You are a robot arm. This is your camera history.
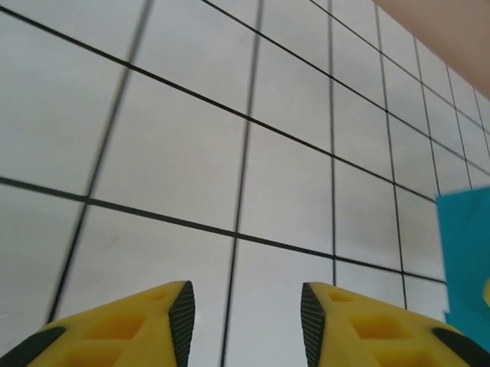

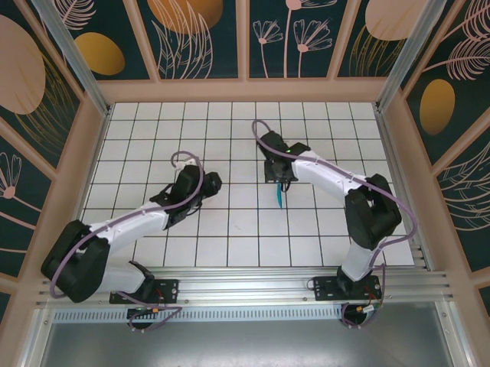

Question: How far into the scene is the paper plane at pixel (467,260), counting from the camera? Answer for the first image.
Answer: About 22.5 centimetres

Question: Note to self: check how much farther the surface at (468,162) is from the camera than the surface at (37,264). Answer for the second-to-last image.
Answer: About 32.9 centimetres

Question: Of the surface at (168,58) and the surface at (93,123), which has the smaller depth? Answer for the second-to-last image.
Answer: The surface at (93,123)

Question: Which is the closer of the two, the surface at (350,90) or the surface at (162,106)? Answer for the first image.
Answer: The surface at (162,106)

